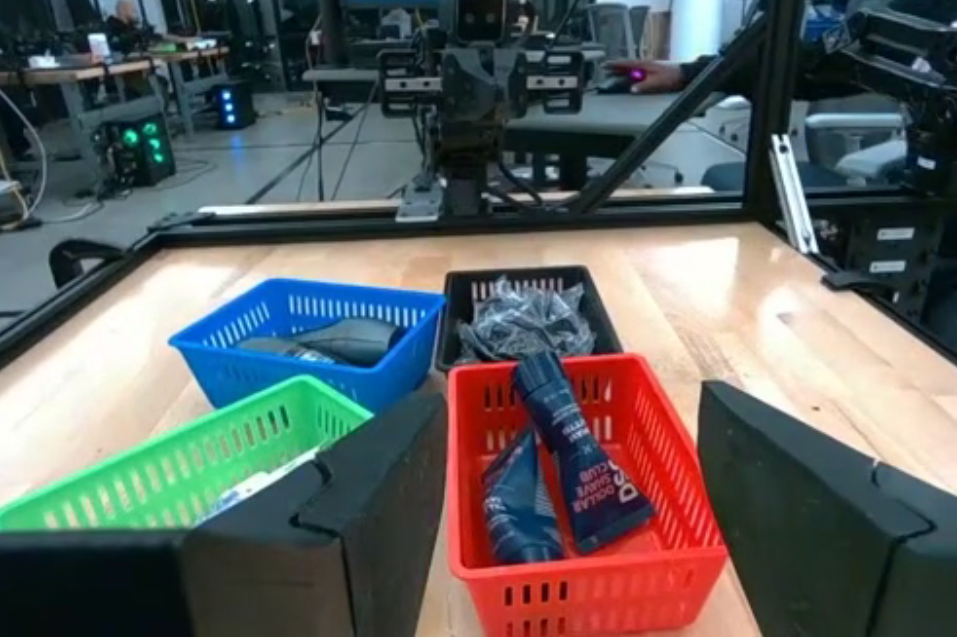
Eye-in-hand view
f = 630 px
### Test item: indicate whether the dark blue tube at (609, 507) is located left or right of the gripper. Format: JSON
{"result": "right"}

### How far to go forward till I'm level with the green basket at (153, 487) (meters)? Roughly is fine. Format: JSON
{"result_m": 0.16}

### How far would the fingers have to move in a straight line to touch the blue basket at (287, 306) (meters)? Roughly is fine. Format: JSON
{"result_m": 0.43}

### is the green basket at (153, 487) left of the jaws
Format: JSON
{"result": true}

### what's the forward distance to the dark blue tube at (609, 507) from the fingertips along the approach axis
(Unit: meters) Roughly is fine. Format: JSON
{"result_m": 0.16}

